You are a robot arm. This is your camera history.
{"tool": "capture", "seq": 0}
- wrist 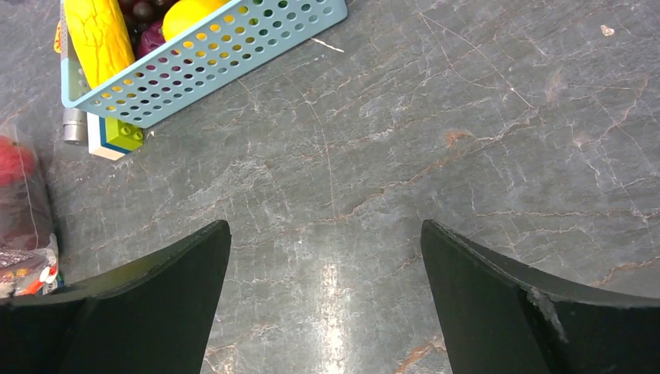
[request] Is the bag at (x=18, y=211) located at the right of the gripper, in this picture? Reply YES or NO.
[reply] NO.
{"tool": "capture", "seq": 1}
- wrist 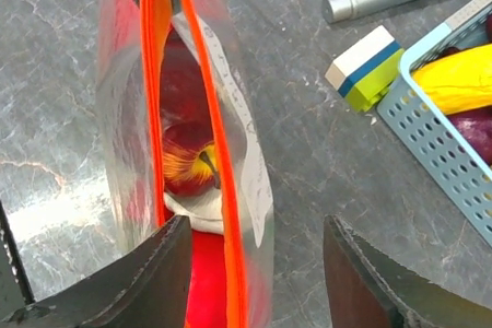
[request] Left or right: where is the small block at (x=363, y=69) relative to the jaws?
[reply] Right.
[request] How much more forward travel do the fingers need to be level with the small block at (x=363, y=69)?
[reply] 260 mm.
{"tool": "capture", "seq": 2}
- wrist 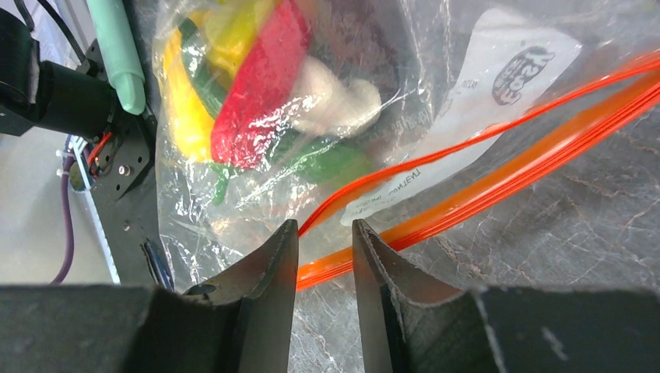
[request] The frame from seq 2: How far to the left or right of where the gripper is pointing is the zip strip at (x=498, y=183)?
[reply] 69 mm right.
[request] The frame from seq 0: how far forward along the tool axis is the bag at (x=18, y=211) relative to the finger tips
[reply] 138 mm.
